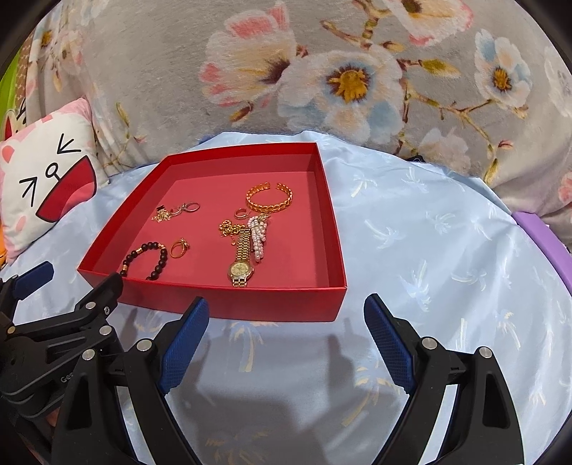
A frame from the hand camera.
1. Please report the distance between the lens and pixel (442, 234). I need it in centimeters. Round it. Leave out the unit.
22
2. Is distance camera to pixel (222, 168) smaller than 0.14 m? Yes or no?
No
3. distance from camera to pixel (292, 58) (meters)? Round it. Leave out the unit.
0.26
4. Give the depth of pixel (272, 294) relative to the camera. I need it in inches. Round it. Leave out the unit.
5
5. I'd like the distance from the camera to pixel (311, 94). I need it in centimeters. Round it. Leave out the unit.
31
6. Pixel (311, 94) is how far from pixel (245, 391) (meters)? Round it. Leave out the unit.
0.40
